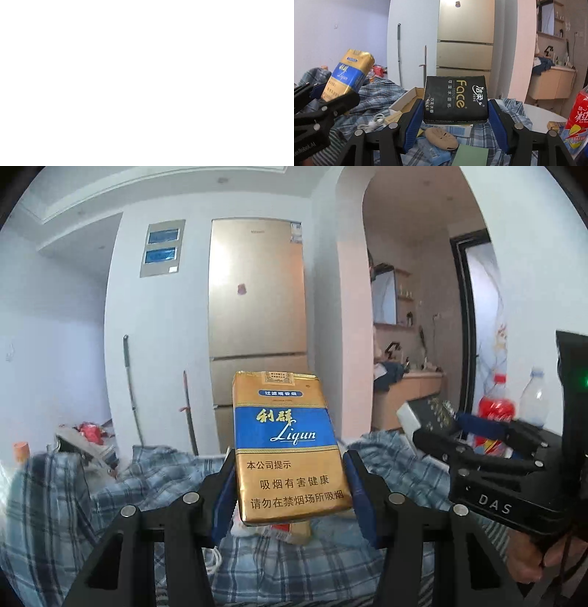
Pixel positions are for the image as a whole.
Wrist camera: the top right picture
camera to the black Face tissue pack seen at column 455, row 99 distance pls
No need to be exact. 11 centimetres.
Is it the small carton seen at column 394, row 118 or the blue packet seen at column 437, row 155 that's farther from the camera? The small carton.
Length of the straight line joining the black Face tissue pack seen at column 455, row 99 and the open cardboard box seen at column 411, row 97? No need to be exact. 39 centimetres.
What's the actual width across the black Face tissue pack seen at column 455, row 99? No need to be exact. 6 centimetres.
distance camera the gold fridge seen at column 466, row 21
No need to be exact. 108 centimetres.
